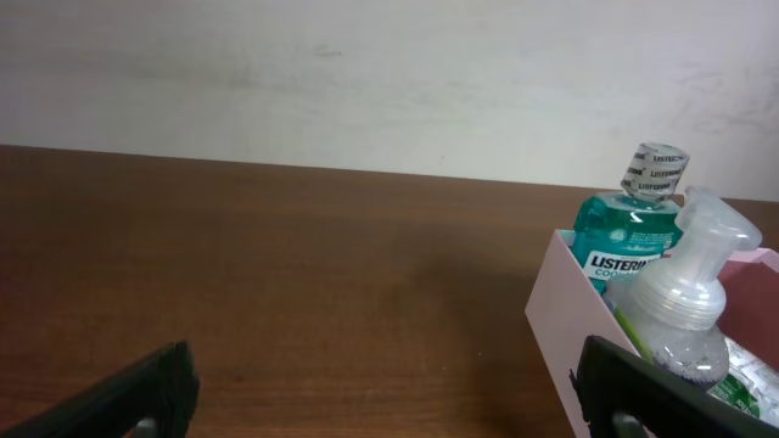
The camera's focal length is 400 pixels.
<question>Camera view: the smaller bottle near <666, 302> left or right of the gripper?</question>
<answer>right</answer>
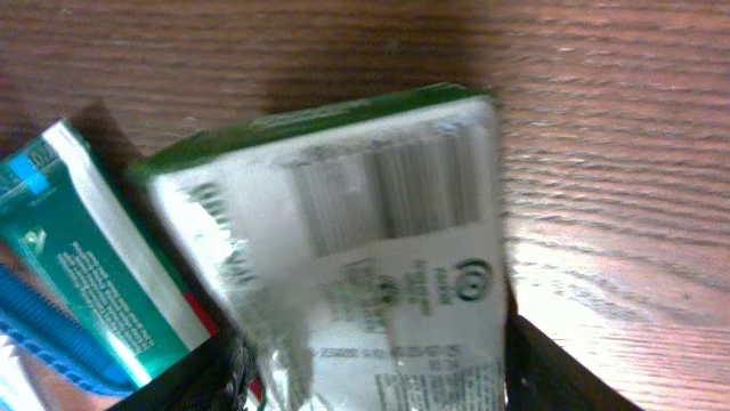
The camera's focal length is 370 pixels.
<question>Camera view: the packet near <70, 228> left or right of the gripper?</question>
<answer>left</answer>
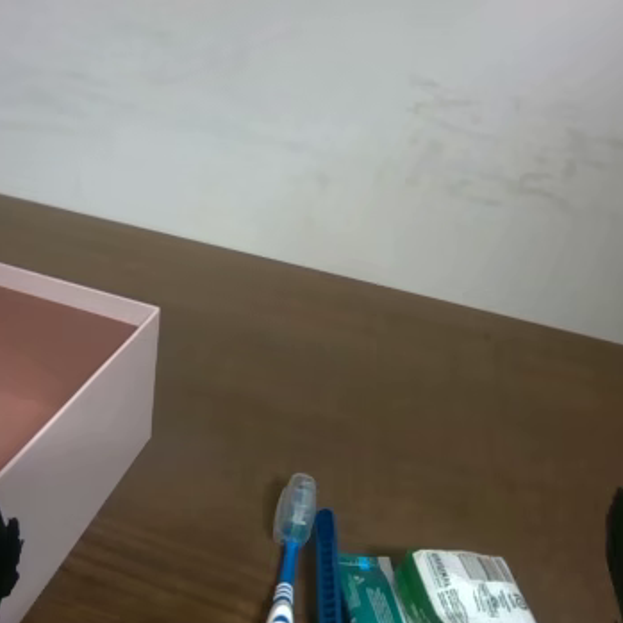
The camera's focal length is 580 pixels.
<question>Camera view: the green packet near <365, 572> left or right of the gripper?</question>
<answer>right</answer>
